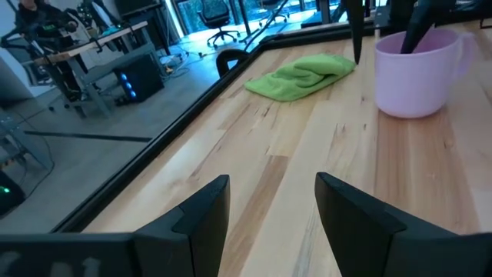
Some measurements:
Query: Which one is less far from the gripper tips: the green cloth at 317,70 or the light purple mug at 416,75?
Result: The light purple mug — that one's closer.
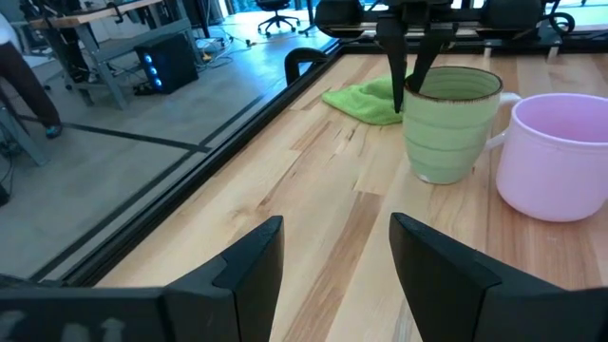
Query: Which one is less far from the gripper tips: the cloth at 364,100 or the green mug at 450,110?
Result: The green mug — that one's closer.
